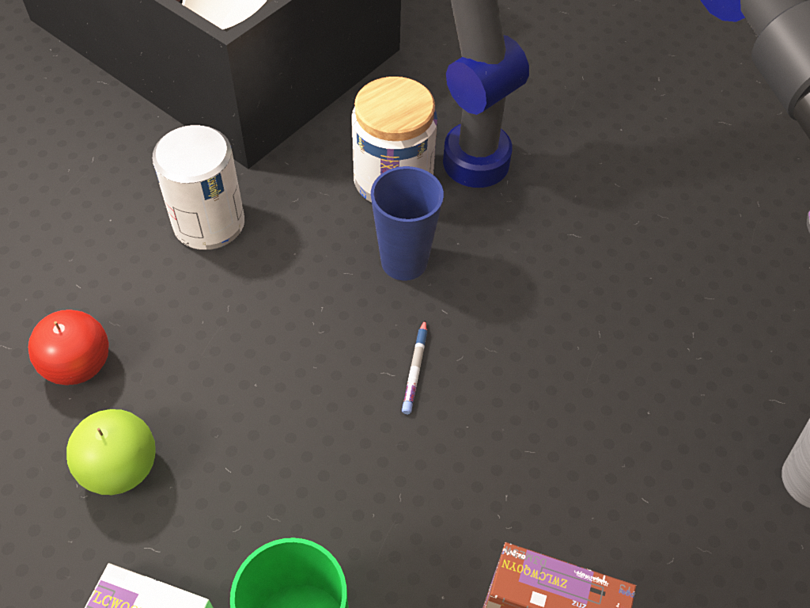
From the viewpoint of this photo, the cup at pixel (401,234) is 82.9 cm away.
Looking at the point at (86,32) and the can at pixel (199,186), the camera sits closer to the can at pixel (199,186).
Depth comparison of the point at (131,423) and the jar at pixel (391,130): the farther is the jar at pixel (391,130).
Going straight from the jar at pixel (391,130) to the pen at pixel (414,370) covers 23.1 cm.
